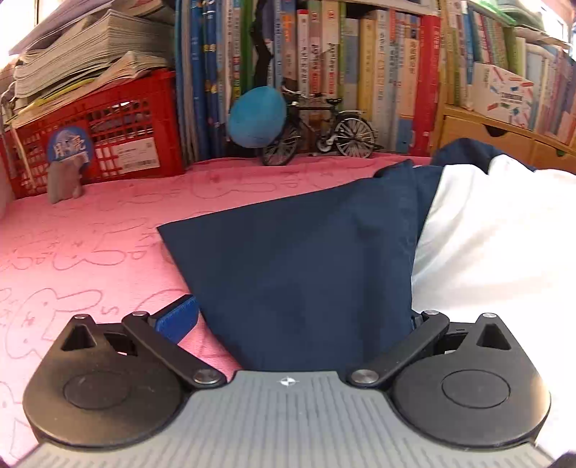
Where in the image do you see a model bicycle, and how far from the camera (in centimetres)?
(324, 133), 34 cm
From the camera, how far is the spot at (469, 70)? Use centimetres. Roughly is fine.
32 cm
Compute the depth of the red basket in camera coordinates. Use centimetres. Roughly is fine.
27 cm
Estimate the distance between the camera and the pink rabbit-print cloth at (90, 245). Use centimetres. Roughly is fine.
21 cm
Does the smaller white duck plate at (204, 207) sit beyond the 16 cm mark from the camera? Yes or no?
I can't find the smaller white duck plate in this picture.
